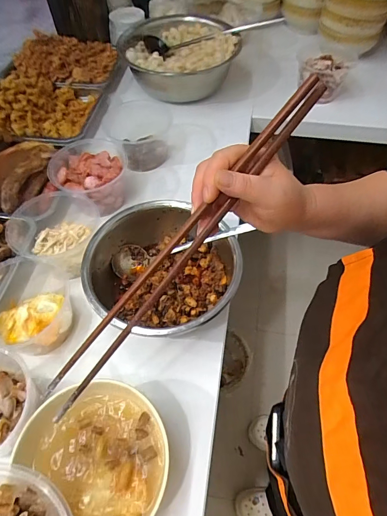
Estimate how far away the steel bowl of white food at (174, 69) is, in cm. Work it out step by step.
Edges: (117, 46), (241, 46)
Actual span ≈ 39.7 cm
Span in pixels = 241 - 117 = 124 px
Focal length ≈ 340 px
Depth = focal length · actual span / span in pixels = 340 · 39.7 / 124 = 108.9 cm
